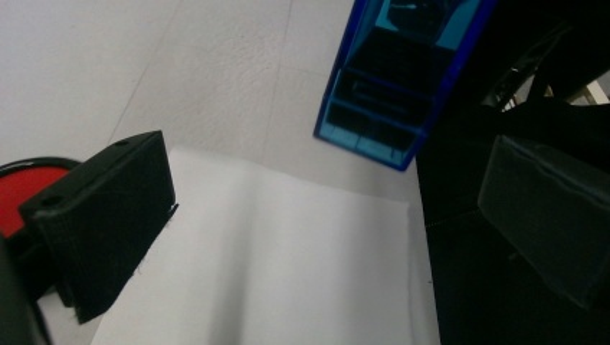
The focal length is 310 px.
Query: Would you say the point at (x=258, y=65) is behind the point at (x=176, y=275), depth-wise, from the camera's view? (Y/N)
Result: Y
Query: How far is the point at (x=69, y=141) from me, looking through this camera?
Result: around 181mm
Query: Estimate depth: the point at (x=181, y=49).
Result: around 236mm
